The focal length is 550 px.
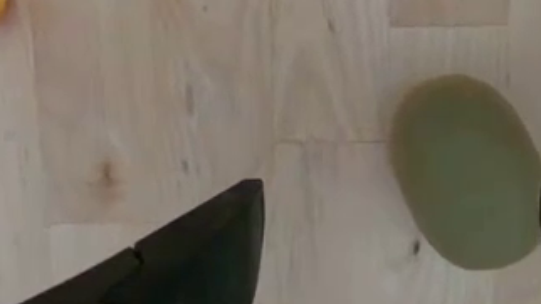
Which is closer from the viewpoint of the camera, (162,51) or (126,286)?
(126,286)

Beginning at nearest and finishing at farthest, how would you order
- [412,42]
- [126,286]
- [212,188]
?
[126,286], [412,42], [212,188]

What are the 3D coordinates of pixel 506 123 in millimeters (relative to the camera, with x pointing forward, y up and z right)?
(178, 10, 81)

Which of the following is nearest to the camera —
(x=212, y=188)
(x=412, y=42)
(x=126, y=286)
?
(x=126, y=286)

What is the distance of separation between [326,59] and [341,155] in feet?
0.128

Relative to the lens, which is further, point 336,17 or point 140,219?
point 140,219

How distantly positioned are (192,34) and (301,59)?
0.142 feet

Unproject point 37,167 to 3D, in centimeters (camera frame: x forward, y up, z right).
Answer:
(23.3, -0.5, -9.1)

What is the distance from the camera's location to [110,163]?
0.230 metres

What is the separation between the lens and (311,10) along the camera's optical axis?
20.9 cm

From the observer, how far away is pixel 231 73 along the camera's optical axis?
0.217 m

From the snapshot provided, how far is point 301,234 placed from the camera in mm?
229

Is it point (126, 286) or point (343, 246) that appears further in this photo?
point (343, 246)

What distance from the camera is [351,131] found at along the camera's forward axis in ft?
0.714

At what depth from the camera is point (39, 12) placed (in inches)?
8.62

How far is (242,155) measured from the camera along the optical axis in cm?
22.4

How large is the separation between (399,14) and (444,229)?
0.084 metres

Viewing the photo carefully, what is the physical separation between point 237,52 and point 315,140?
0.046 metres

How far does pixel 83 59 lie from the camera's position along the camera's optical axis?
0.726 feet

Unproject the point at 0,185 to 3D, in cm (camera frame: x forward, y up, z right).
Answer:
(23.6, -1.3, -10.6)

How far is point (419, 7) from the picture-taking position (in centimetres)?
20.4

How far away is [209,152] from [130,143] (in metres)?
0.031
